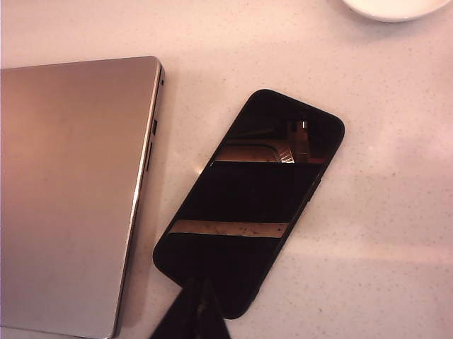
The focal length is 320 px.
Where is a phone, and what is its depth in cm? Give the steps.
Location: (247, 205)
Endpoints: (203, 169), (294, 225)
Apparent size = sqrt((294 - 203)^2 + (225 - 169)^2) = 107 px
Actual size ≈ 7.9 cm
Depth = focal length * actual size / apparent size = 320 * 7.9 / 107 = 23.6 cm
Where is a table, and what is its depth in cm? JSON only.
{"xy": [381, 212], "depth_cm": 21.9}
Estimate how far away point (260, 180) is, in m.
0.235
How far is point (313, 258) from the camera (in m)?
0.218
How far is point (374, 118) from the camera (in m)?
0.242
